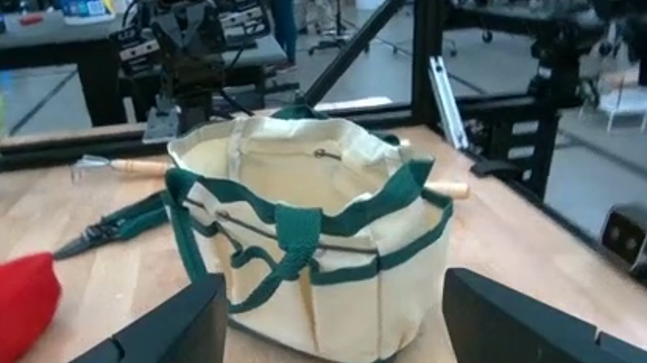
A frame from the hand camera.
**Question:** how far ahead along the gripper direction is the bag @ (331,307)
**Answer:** About 0.165 m, forward only.

